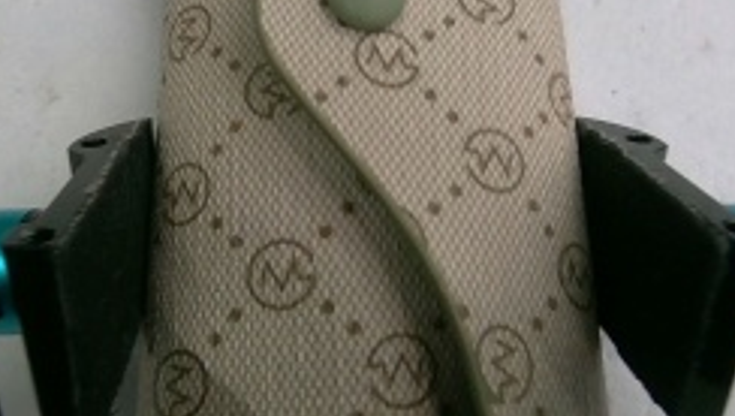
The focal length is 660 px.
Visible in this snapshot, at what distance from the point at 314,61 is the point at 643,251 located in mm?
46

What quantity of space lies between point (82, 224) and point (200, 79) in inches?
1.08

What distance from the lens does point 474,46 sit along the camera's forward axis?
86 mm

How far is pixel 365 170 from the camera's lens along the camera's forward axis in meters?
0.08

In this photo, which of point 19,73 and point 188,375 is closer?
point 188,375

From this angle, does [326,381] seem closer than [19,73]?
Yes

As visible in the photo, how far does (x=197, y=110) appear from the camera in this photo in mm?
83

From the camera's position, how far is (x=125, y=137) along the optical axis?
3.23 inches

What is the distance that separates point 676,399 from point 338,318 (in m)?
0.04

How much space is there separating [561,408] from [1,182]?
8.9 centimetres

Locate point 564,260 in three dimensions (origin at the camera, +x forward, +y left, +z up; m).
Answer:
(0.085, -0.024, -0.007)

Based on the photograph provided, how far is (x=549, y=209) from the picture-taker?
85 mm

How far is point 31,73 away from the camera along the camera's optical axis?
0.11 m

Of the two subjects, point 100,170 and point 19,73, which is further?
point 19,73

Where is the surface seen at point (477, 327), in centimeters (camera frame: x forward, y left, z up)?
(7.6, -1.2, -1.3)

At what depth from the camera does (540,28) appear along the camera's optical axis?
0.09m

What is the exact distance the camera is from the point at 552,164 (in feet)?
0.29

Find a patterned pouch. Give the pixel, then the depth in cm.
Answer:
[378, 218], 7.8 cm
